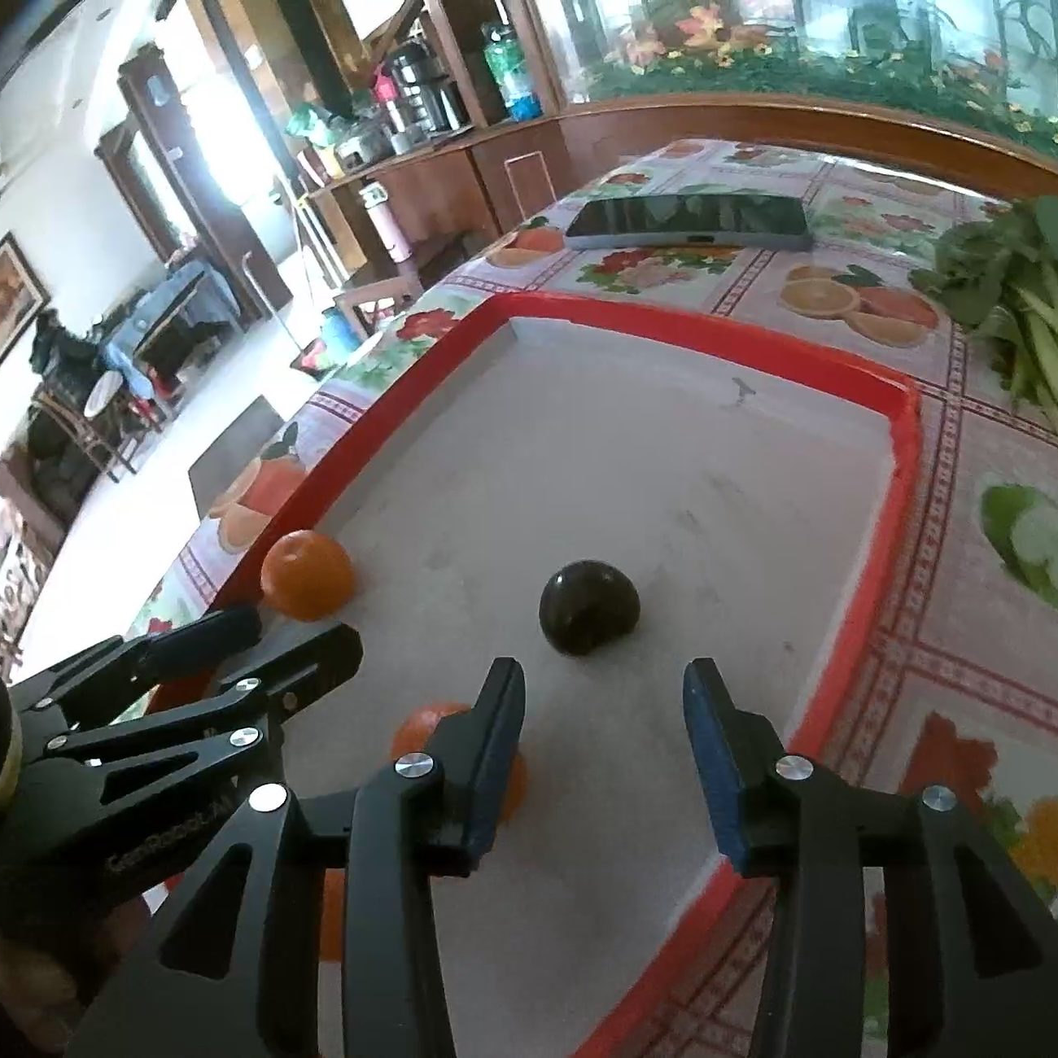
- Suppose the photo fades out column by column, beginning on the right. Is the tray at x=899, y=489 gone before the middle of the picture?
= yes
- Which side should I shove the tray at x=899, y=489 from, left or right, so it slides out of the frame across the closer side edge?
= left
